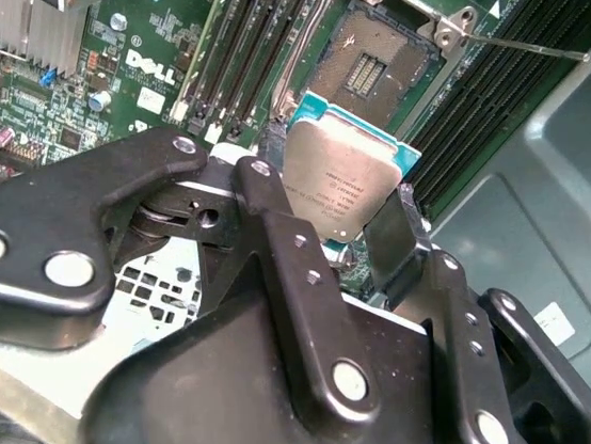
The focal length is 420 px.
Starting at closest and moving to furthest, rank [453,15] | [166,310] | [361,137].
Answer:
1. [361,137]
2. [453,15]
3. [166,310]

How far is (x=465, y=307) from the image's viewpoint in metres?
0.097

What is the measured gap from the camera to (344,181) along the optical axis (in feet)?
0.499

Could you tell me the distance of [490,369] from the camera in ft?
0.267

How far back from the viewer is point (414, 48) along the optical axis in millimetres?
205

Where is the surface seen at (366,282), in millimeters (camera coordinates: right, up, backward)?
(51, -43, -306)

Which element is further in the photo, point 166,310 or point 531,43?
point 166,310

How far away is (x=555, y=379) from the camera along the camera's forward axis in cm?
9.3

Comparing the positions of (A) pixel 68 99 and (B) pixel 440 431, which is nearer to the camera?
(B) pixel 440 431

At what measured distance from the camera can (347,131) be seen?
14.5 cm

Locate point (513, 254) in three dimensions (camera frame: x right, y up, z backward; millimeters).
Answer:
(106, -16, -203)

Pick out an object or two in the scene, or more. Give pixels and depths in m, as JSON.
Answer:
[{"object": "cpu", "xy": [337, 172], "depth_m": 0.150}]

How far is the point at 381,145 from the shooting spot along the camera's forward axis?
5.87 inches

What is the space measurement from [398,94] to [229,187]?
14.3 centimetres

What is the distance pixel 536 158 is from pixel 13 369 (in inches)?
9.08

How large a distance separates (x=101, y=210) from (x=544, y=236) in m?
0.187

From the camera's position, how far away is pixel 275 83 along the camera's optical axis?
0.220m

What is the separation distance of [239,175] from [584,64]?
0.202 m
